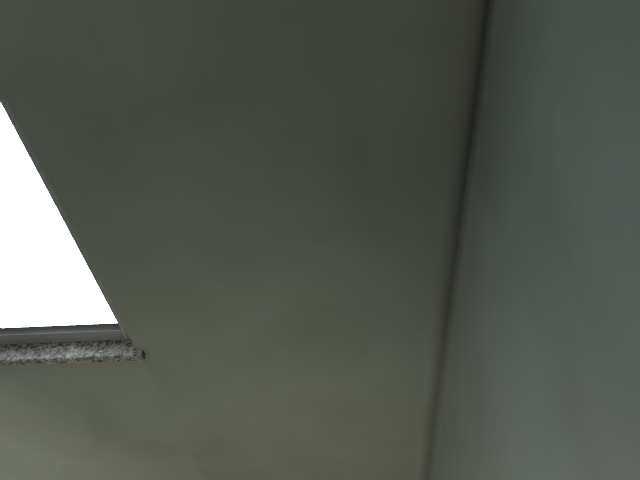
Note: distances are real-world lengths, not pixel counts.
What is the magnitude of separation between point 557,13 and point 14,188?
1.165 meters

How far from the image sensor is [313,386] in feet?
4.883

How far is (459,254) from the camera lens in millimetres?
1097

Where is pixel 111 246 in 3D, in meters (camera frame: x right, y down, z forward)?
(-0.505, 0.016, 1.136)

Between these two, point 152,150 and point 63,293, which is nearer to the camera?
point 152,150

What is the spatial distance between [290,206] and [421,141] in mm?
316

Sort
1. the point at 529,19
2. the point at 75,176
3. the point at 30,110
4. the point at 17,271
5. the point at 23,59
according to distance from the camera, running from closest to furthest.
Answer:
1. the point at 529,19
2. the point at 23,59
3. the point at 30,110
4. the point at 75,176
5. the point at 17,271

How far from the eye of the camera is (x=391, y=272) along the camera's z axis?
1.173m

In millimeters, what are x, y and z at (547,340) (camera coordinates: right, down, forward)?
(299, 132, 617)

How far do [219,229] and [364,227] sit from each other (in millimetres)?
338

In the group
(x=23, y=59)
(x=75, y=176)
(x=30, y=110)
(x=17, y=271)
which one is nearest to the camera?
(x=23, y=59)

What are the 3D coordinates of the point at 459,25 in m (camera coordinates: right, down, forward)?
(0.240, -0.369, 0.807)

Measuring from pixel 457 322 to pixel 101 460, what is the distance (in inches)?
59.64

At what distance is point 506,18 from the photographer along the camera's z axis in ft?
2.315

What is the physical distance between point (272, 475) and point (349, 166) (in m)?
1.440

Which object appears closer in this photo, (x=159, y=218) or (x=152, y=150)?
(x=152, y=150)

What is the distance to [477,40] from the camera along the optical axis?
2.695 feet

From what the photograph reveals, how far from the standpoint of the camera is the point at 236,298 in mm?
1242

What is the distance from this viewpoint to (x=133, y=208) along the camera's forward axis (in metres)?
1.063

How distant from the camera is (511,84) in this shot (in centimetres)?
69.9

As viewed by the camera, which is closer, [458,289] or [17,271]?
[458,289]

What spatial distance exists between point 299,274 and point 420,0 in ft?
2.188

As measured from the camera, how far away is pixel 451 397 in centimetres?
128.4
